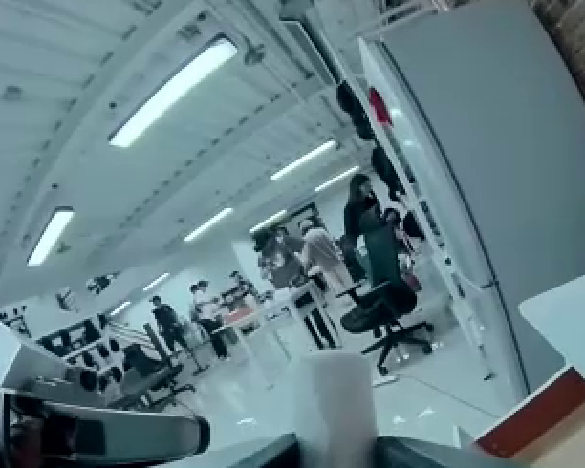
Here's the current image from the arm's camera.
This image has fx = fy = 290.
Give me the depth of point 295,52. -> Approx. 294.9 centimeters.
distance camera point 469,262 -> Approx. 82.9 centimeters.
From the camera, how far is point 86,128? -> Approx. 232.0 centimeters.
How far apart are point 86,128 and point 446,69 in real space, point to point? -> Approx. 276.2 centimeters.
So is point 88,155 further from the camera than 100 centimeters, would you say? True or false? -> True.
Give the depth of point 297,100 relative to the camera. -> Approx. 353.1 centimeters.
